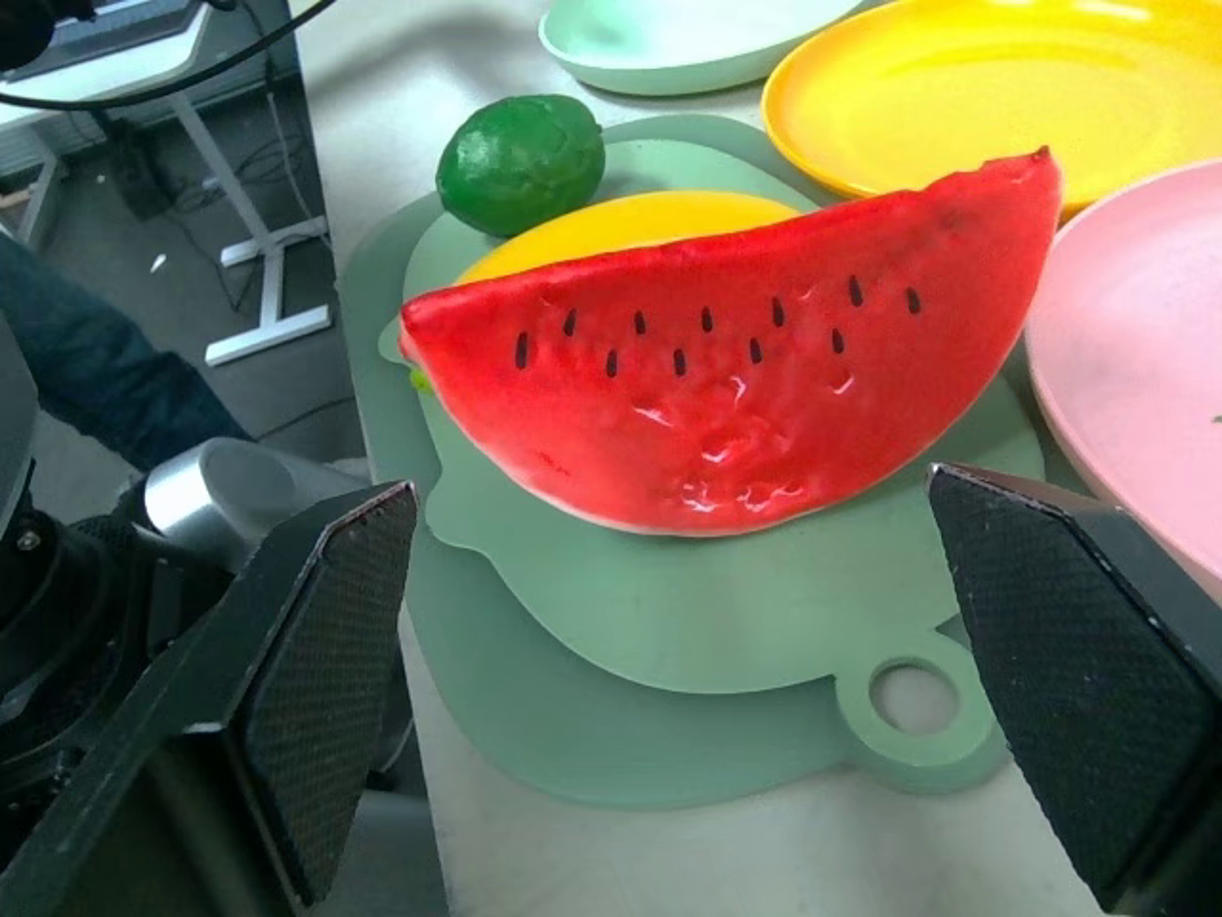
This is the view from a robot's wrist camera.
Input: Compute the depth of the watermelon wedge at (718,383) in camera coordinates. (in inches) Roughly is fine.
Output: The watermelon wedge at (718,383) has a depth from the camera of 7 in.
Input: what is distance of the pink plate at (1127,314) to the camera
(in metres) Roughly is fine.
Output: The z-distance from the camera to the pink plate at (1127,314) is 0.22 m.
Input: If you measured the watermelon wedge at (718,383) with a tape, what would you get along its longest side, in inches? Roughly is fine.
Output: The span of the watermelon wedge at (718,383) along its longest direction is 6 in.
